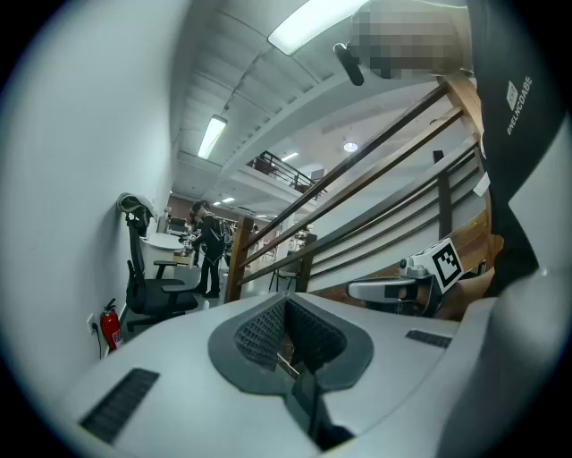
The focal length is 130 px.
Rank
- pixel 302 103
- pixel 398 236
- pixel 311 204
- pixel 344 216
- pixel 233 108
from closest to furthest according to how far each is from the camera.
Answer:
pixel 302 103, pixel 233 108, pixel 398 236, pixel 344 216, pixel 311 204

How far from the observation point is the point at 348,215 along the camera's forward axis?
2371mm

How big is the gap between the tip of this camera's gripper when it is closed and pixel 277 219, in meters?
1.123

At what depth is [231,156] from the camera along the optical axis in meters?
2.720

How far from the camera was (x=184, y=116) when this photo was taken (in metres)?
1.496

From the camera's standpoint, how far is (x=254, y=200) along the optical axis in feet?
18.602

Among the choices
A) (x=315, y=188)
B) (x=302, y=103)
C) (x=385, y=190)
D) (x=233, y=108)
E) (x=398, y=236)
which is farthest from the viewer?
(x=385, y=190)

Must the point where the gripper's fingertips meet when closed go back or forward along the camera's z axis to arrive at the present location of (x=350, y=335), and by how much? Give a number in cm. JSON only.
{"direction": "back", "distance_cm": 6.3}

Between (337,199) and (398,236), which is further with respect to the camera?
(398,236)

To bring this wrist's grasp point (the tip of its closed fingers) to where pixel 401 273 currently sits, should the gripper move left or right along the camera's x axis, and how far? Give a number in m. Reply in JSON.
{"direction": "right", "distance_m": 0.211}

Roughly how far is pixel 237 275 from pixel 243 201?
4.576 meters

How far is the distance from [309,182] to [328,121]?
125.58 inches

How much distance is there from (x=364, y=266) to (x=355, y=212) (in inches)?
37.49

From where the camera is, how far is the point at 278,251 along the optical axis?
513.7cm

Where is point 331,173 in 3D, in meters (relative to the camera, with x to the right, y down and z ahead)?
(0.319, -0.373, 0.891)

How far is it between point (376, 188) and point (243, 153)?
2.419 meters

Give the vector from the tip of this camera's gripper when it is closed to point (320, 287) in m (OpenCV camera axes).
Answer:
(0.651, 1.099, 2.299)

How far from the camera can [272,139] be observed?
1.694 m

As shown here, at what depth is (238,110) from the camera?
1.458 metres

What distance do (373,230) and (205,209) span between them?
102.72 inches

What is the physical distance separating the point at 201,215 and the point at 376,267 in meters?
2.736

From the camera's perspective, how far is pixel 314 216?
0.931 metres

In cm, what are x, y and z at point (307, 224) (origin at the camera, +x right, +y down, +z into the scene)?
(16.2, -2.1, 98.2)

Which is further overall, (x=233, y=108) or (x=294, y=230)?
(x=233, y=108)

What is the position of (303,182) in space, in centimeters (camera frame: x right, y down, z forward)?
(76.0, -193.2, 563.0)

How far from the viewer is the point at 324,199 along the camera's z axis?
3.040 metres
